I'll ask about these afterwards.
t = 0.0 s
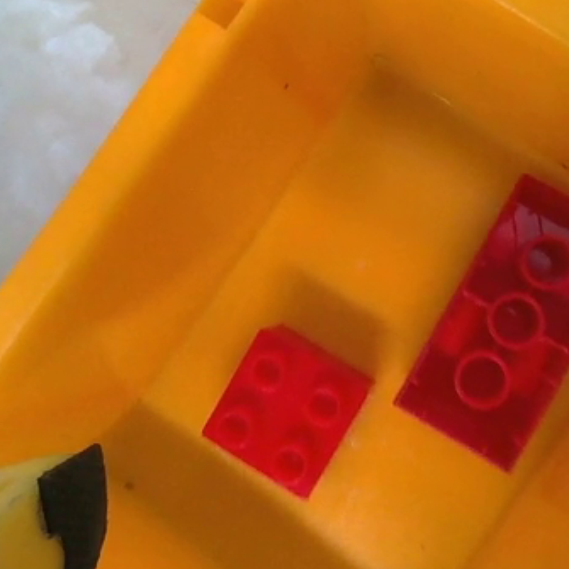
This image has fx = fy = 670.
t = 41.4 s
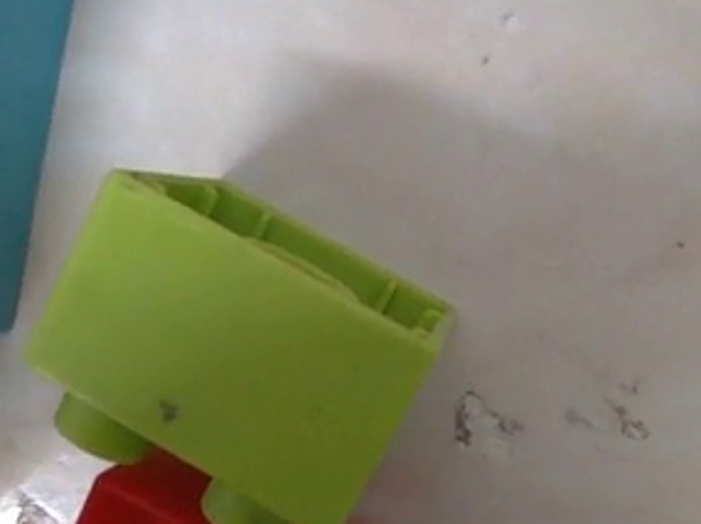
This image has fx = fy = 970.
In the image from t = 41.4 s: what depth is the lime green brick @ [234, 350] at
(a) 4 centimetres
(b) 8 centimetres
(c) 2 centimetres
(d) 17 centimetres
(b) 8 centimetres

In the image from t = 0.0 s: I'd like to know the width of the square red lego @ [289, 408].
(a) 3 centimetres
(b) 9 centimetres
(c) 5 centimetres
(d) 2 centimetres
(a) 3 centimetres

